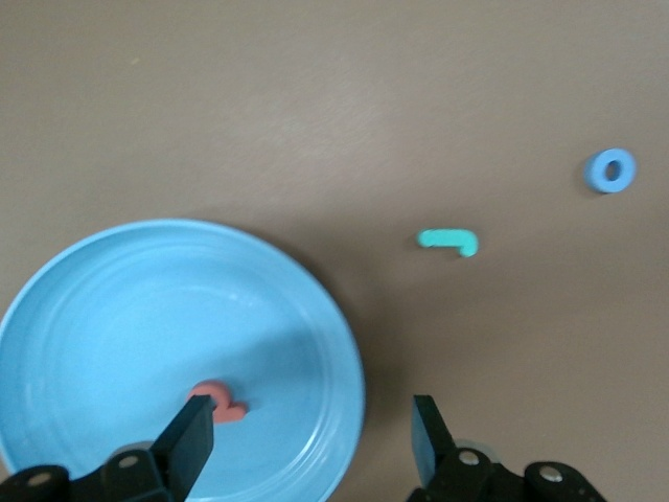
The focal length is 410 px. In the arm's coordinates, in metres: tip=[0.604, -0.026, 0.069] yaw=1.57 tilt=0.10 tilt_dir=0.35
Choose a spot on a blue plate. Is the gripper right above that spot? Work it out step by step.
Blue plate: pixel (150, 309)
Going straight down, the gripper lands at: (315, 346)
Offset right in the image ~ -0.092 m
Offset up in the image ~ 0.022 m
Image right, in the arm's axes = (cos(yaw), sin(yaw)) = (cos(1.57), sin(1.57)) = (0.001, 1.000)
Image up, in the arm's axes = (-sin(yaw), cos(yaw)) = (-1.000, 0.001)
Move = offset right * image right + offset up * image up = -0.092 * (0.001, 1.000) + 0.022 * (-1.000, 0.001) = (-0.022, -0.092) m
Target = tip + move = (0.604, -0.026) + (-0.022, -0.092) = (0.582, -0.118) m
Length of the move = sqrt((-0.022)**2 + (-0.092)**2) = 0.095 m
Lined up (within 0.02 m)? 0.095 >= 0.02, so no
